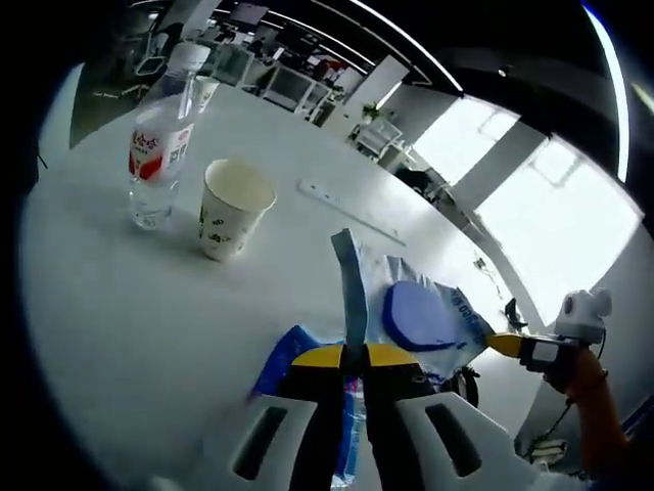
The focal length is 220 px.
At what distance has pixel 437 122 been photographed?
357.5cm

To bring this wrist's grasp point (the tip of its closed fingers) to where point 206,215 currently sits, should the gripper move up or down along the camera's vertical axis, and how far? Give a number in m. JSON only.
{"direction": "up", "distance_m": 0.081}

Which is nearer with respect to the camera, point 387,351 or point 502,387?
point 387,351

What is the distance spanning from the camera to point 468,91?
2.938 m

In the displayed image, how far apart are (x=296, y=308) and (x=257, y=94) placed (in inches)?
90.78

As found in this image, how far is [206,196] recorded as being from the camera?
142 mm

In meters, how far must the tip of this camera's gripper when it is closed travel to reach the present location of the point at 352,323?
0.010

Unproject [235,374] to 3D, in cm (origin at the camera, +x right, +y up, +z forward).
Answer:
(-9.0, -9.8, 13.6)

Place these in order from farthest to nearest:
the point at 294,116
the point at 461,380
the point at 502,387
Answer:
the point at 294,116
the point at 502,387
the point at 461,380

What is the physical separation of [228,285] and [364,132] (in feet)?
10.246

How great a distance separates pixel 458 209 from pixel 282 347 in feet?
8.589

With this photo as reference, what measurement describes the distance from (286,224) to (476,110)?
436.3 centimetres

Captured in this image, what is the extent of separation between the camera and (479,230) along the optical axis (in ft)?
7.455

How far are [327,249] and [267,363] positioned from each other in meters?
0.193

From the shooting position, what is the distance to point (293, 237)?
0.287 metres

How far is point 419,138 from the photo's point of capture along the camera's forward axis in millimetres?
3857

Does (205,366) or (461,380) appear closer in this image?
(205,366)

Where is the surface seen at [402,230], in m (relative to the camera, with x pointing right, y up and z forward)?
(0.143, 0.057, 0.565)

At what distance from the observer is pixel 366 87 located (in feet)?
13.908

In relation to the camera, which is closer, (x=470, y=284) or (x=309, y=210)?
(x=309, y=210)

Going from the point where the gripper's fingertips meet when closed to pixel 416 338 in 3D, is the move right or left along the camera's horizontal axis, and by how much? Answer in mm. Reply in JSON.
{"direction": "right", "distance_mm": 58}

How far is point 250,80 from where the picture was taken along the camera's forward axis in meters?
1.455

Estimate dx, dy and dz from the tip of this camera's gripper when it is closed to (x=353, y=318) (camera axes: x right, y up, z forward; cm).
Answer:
(0.5, 1.1, 0.0)

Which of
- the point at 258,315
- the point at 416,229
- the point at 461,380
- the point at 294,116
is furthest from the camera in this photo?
the point at 294,116

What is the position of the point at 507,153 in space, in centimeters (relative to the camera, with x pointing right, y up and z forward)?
(221.9, 136.6, 218.8)

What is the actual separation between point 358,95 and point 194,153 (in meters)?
5.574

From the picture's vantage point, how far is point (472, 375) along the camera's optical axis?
0.301 meters
